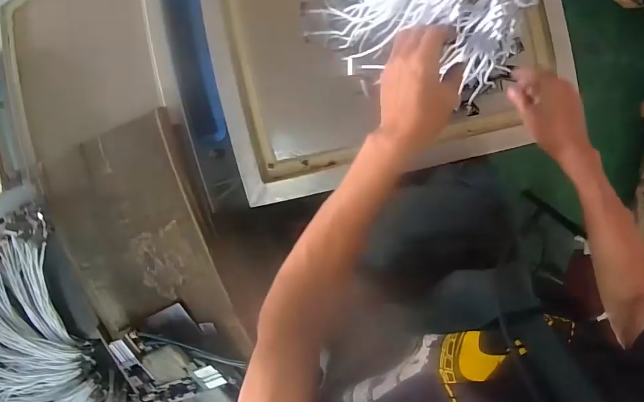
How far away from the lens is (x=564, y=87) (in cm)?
38.1

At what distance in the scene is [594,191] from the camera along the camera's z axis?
37.1 cm

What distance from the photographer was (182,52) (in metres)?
0.709

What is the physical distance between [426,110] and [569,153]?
170 mm

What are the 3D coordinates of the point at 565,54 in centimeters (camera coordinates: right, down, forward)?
(42.9, -25.3, 59.4)

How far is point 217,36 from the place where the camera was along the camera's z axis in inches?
26.73

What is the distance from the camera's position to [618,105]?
1.226 metres

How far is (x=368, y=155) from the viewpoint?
39.3cm

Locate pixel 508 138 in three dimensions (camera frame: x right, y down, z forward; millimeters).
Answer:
(342, -110, 689)

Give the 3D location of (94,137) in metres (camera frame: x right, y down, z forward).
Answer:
(-0.449, -0.104, 0.698)

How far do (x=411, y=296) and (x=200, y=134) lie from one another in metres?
0.556

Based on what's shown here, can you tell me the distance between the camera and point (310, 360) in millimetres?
325

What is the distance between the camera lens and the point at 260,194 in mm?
751

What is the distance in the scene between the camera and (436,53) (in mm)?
373

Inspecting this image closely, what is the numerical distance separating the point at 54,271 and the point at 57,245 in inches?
3.86

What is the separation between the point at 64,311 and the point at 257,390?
833 mm
